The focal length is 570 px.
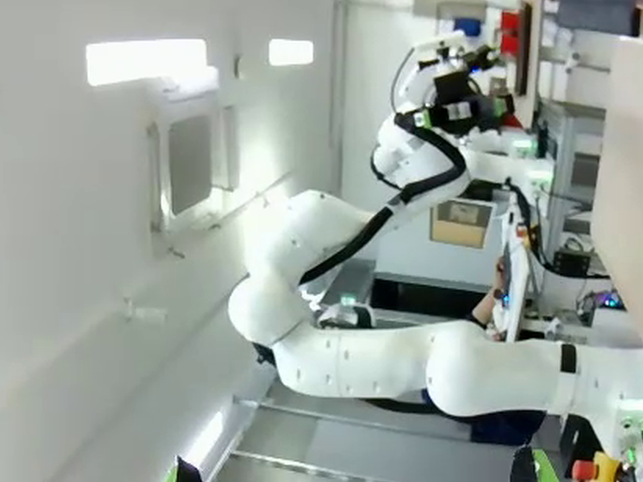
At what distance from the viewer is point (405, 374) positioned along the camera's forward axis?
827 mm

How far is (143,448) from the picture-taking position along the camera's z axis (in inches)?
111.90

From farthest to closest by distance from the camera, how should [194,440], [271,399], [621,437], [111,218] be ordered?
[271,399] → [194,440] → [111,218] → [621,437]

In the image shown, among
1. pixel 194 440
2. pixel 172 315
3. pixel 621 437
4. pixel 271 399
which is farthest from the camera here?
pixel 271 399

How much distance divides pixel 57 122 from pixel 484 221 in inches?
90.06

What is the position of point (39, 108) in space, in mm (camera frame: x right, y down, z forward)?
(-1071, -523, 1971)

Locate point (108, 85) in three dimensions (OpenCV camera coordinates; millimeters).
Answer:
(-941, -705, 2368)

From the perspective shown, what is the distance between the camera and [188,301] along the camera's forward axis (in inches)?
128.99

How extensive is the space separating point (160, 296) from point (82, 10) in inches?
59.98

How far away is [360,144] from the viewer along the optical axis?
5881 mm

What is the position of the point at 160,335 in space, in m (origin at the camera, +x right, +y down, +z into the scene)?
(-0.880, 0.504, 3.004)

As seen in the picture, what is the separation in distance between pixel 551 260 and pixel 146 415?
217.2cm

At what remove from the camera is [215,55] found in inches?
128.96

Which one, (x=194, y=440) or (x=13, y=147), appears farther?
(x=194, y=440)

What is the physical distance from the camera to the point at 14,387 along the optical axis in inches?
75.76

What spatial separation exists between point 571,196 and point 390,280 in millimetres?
3813

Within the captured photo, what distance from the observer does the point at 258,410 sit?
14.108 feet

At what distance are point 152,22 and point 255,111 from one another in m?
1.36

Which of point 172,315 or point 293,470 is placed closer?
point 172,315

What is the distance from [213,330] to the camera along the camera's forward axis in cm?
361.9

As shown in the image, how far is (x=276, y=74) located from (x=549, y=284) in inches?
104.05

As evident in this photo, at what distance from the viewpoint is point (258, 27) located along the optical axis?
12.480 ft

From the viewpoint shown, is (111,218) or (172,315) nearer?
(111,218)
